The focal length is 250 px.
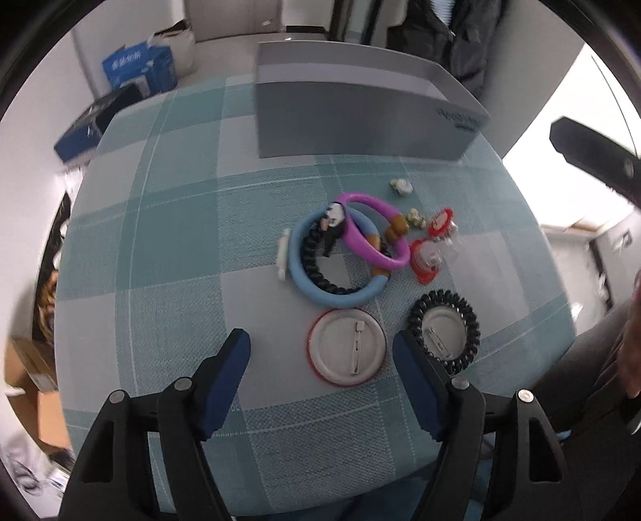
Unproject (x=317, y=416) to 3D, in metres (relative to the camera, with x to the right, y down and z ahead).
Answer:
(-0.001, 0.073, 0.111)

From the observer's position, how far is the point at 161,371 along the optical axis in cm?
10.6

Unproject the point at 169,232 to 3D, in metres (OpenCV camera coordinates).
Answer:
(-0.095, -0.026, 0.134)

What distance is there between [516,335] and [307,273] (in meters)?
0.161

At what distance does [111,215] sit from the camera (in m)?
0.131

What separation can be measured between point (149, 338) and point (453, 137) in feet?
0.849

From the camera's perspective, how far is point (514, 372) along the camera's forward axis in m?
0.128

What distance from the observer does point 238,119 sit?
0.177 metres

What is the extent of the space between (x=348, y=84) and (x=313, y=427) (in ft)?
0.625

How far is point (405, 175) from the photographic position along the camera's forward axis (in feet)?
0.573

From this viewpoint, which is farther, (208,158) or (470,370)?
(208,158)

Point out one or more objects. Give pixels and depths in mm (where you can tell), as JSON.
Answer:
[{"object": "checked tablecloth", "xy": [168, 248], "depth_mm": 130}, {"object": "black spiral tie", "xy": [443, 324]}, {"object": "blue bangle", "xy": [304, 276]}, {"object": "purple bangle", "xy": [361, 241]}, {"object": "red-rimmed pin badge", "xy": [346, 346], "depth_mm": 125}]

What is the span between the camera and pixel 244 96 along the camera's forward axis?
191 millimetres

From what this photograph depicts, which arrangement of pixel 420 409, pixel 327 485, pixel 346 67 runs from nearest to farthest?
pixel 420 409 < pixel 327 485 < pixel 346 67

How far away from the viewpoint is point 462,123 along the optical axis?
0.144 m

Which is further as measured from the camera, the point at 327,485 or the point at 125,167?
the point at 125,167

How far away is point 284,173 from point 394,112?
0.088 m

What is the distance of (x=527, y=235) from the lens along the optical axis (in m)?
0.174
